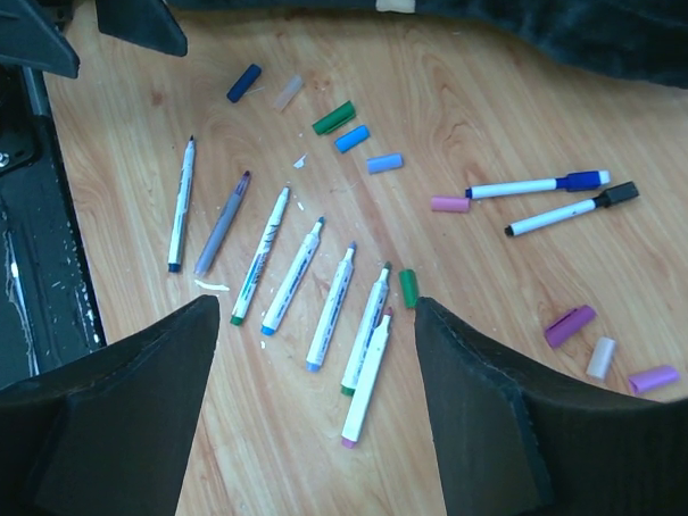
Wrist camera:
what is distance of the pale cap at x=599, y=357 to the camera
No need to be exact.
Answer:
33 centimeters
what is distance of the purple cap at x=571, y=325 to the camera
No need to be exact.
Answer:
34 centimeters
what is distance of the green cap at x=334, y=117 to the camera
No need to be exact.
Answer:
40 centimeters
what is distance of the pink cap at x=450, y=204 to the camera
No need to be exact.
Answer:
37 centimeters
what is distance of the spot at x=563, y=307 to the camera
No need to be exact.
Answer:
35 centimeters
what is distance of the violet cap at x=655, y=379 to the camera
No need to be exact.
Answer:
32 centimeters
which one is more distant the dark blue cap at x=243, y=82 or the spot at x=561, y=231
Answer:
the dark blue cap at x=243, y=82
